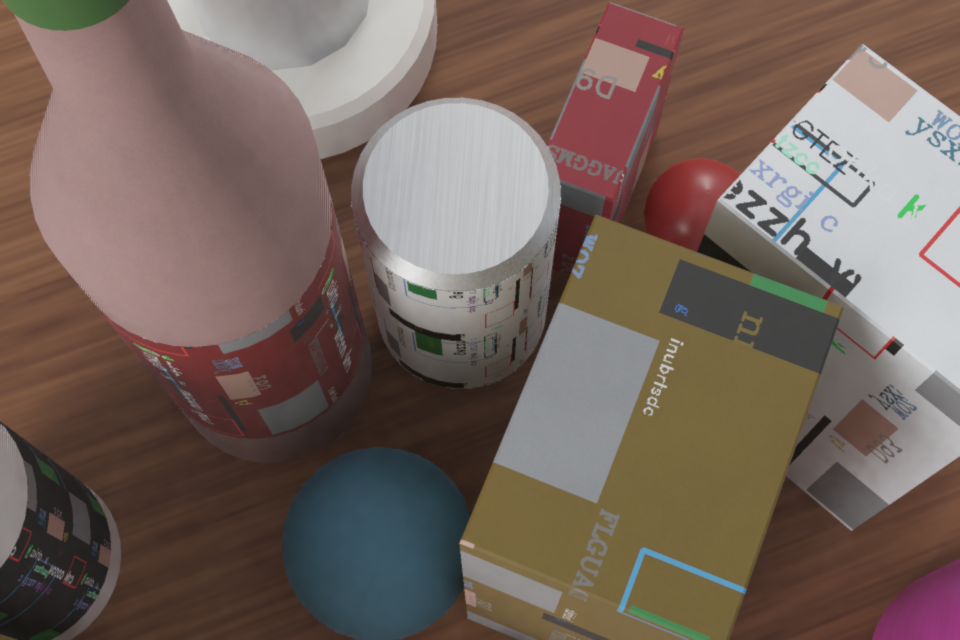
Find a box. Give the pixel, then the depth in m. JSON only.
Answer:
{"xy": [872, 256], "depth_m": 0.388}

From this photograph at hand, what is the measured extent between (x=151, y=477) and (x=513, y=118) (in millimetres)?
203

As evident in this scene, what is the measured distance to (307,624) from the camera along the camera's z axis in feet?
1.698

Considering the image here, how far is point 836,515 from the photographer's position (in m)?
0.526

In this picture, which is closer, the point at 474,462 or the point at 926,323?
the point at 926,323

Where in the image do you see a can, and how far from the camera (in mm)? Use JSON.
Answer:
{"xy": [458, 238], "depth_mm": 434}

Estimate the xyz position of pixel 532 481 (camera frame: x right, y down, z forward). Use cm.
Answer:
(1.3, 4.1, 36.0)

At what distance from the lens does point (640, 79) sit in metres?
0.492

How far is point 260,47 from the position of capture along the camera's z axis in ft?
1.748

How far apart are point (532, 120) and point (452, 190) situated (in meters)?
0.151

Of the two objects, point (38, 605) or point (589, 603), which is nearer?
point (589, 603)

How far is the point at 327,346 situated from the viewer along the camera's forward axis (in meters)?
0.451

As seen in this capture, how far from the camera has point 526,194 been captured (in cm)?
43.8

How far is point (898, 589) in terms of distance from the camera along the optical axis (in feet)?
1.708

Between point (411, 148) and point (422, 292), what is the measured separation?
46 millimetres

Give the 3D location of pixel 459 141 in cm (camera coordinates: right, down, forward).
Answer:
(-0.6, -5.6, 44.4)

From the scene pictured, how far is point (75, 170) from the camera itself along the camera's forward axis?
33.2 cm

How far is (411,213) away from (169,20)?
5.80 inches

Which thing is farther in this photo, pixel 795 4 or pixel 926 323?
pixel 795 4
